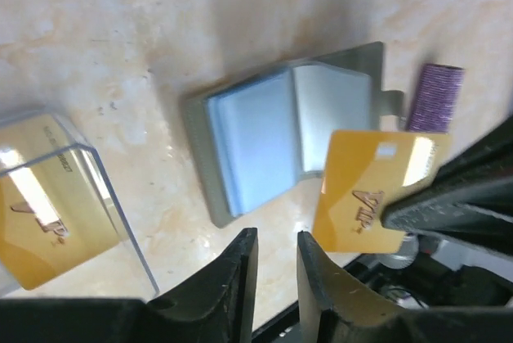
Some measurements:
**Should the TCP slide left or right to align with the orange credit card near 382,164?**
Right.

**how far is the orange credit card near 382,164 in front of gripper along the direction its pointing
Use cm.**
About 3.6 centimeters.

